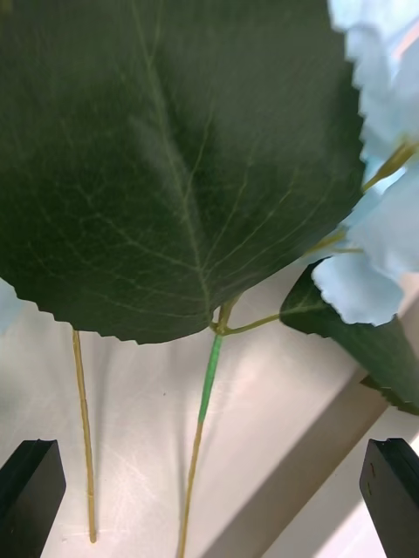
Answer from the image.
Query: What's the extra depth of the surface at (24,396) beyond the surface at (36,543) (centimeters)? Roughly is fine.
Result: 8
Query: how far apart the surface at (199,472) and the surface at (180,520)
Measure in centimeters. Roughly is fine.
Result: 3
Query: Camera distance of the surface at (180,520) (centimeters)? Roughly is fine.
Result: 19
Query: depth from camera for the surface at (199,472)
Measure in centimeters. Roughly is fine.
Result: 18
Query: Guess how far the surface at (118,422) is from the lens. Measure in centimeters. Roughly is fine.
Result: 17
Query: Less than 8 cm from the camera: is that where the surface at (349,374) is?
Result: No.
